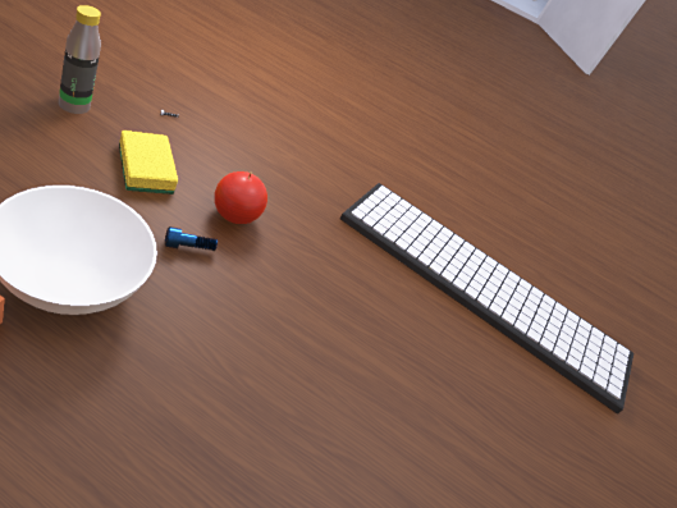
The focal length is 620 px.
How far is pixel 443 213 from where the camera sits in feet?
3.416

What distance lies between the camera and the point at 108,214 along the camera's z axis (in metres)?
0.670

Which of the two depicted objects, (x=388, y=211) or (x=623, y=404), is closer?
(x=623, y=404)

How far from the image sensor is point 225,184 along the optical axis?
0.770 m

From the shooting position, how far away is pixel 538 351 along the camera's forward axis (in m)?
0.860

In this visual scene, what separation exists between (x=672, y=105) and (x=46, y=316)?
2.023 meters

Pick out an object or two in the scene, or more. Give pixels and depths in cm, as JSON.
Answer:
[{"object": "bolt", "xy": [188, 239], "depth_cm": 72.3}, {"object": "sponge", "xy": [147, 163], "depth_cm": 78.1}]

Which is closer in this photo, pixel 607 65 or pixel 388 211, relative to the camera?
pixel 388 211

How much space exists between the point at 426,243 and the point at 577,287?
279mm

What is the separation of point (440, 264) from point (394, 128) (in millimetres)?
390

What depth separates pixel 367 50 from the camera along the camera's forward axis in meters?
1.436

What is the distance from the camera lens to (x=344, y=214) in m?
0.902

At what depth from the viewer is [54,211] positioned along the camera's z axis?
64.9 cm

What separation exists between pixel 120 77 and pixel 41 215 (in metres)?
0.394

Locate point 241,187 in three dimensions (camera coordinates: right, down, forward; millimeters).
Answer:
(-123, -84, 767)

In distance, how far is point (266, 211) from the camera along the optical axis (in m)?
0.854

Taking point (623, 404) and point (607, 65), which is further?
point (607, 65)

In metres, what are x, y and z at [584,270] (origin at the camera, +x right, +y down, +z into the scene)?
(0.397, 0.026, 1.086)
